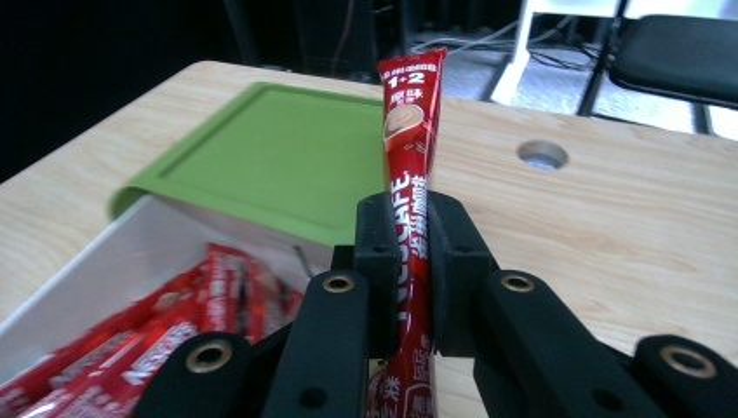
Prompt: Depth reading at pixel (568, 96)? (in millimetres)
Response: Pixel (568, 96) sits about 1504 millimeters away.

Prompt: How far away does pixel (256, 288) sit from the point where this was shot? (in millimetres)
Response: Roughly 218 millimeters.

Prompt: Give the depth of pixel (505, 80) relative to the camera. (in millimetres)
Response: I'd say 1627 millimeters.

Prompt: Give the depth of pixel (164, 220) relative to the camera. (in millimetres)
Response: Pixel (164, 220) sits about 227 millimeters away.

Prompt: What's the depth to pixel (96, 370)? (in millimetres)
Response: Estimated at 181 millimeters.

